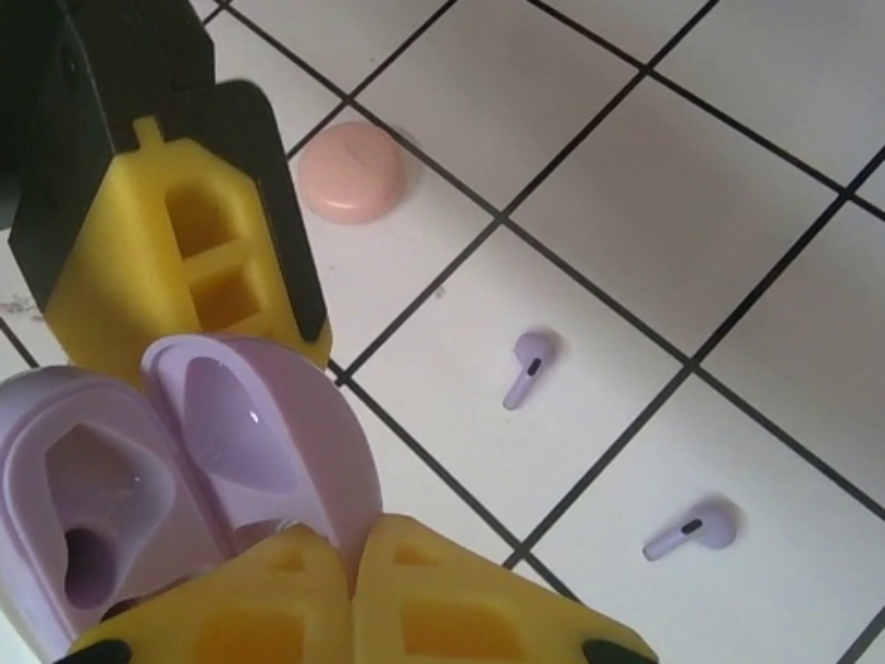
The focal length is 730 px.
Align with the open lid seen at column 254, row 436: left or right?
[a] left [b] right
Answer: a
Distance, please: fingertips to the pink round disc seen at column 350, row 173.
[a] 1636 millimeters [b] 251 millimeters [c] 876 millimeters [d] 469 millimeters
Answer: b
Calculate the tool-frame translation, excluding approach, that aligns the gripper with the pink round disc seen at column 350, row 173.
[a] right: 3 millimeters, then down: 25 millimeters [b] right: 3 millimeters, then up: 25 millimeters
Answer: a
